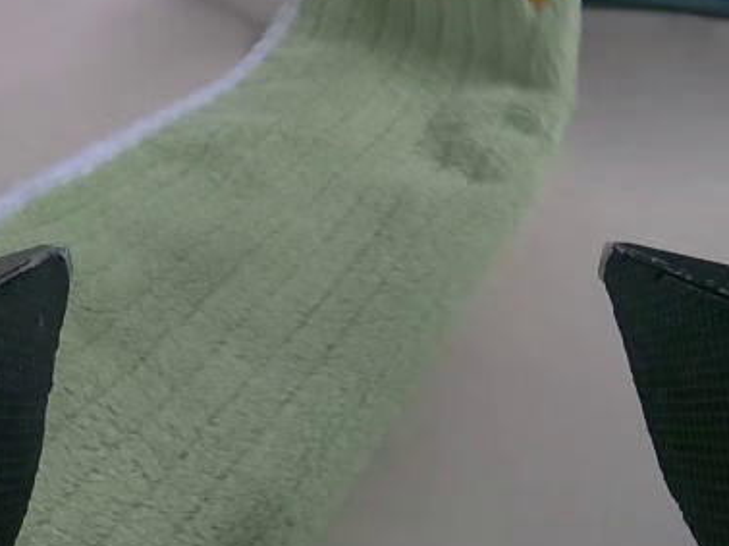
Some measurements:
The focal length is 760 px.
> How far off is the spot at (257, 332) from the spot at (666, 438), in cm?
11 centimeters
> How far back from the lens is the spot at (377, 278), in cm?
21 centimeters
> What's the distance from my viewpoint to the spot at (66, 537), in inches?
6 inches
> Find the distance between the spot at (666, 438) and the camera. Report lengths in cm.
10 centimeters
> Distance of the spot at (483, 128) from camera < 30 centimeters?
yep
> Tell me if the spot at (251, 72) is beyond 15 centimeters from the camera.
yep
